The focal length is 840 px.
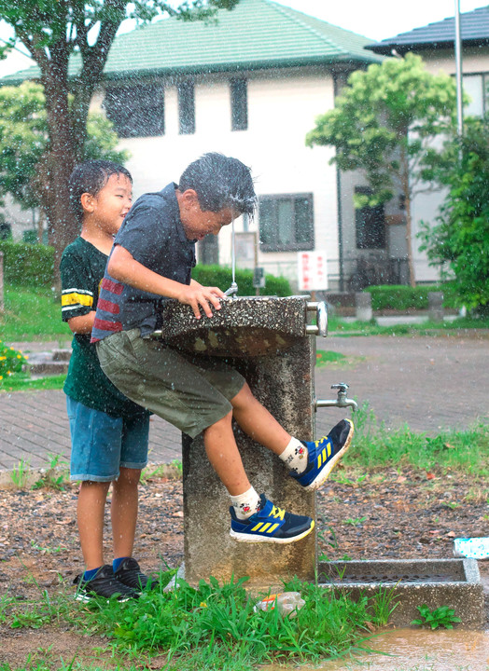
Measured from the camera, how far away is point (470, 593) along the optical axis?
2568mm

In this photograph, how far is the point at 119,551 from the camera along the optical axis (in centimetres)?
301

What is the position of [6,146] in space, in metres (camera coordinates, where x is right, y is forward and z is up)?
(-6.79, 23.92, 5.38)

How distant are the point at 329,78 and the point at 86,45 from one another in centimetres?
1284

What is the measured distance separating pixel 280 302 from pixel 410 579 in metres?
1.13

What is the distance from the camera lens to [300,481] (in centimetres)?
263

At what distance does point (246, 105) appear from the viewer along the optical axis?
25234 mm

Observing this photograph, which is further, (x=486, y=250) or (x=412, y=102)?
(x=412, y=102)

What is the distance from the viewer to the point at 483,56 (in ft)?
75.6

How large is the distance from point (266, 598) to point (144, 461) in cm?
72

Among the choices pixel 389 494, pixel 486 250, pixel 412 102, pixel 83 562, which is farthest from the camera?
pixel 412 102

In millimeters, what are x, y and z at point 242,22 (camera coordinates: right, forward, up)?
(-77, 27578, 10280)

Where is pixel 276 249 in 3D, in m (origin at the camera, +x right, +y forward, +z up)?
(0.93, 24.16, 2.48)

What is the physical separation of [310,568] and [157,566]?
814 mm

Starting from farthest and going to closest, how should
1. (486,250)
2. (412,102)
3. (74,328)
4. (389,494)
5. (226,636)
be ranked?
(412,102), (486,250), (389,494), (74,328), (226,636)

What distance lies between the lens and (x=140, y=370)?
2.53m

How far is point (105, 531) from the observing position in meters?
3.98

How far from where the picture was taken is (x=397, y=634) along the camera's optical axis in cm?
253

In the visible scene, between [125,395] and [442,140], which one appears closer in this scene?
[125,395]

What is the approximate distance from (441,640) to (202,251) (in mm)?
21945

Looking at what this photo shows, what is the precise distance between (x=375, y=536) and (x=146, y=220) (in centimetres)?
193

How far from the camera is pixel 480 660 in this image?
7.39 ft

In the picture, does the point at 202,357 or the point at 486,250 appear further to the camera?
the point at 486,250
